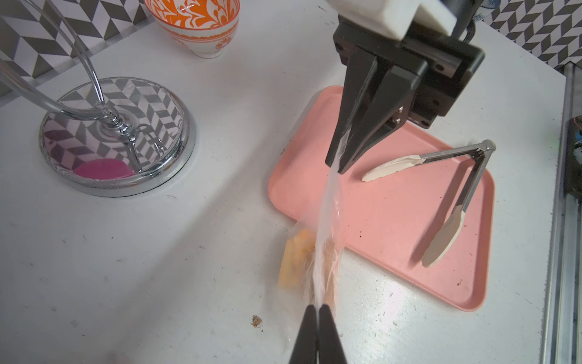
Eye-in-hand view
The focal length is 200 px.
Prompt: To grab the crumb located at <257, 321>, do I steer left or right?
Response: left

Prompt: 90 millimeters forward along the gripper axis — would that still leave it short of the crumb located at <257, 321>?
Response: no

